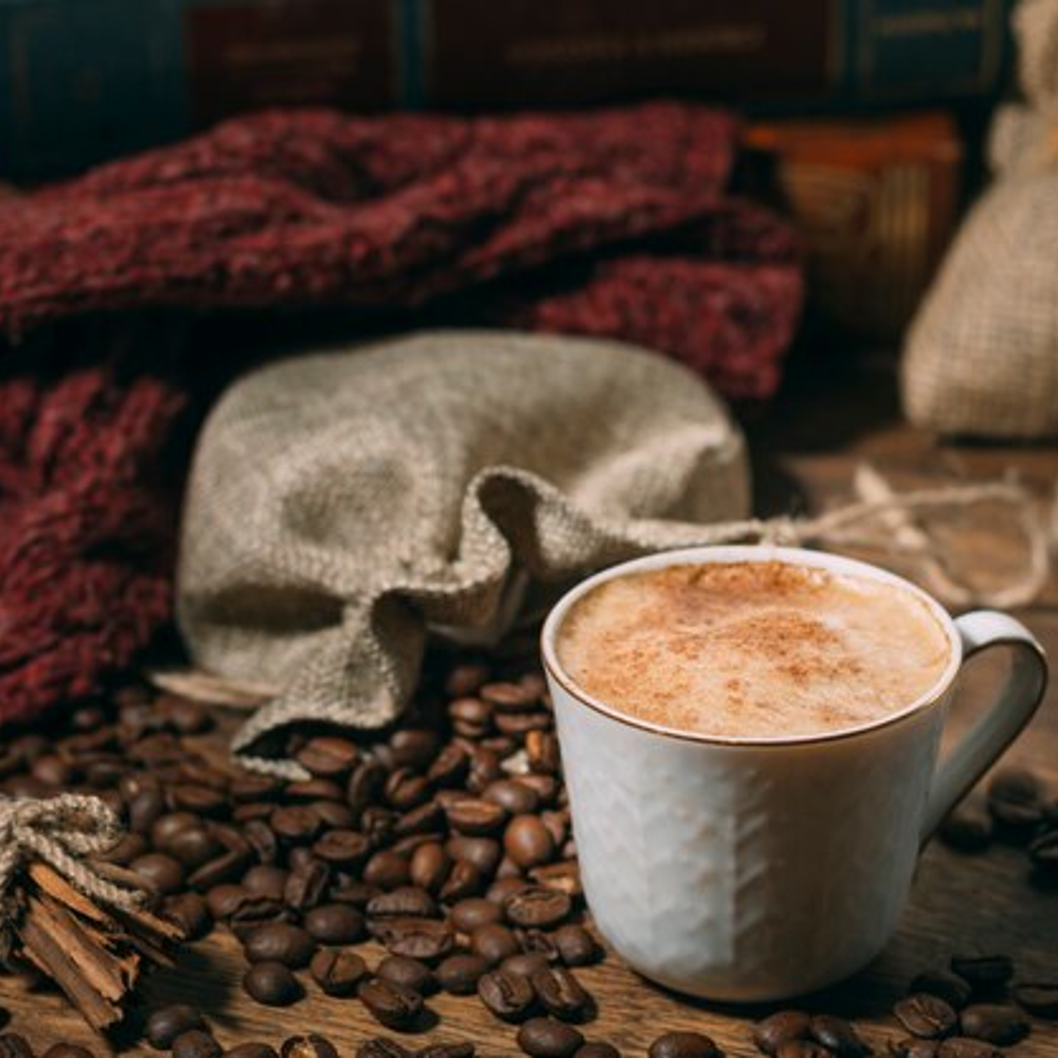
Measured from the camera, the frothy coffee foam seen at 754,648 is 56.6 centimeters away.
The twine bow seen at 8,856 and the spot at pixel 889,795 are 18.1 centimeters apart.
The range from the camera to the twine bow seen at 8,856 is 58.1 centimeters.
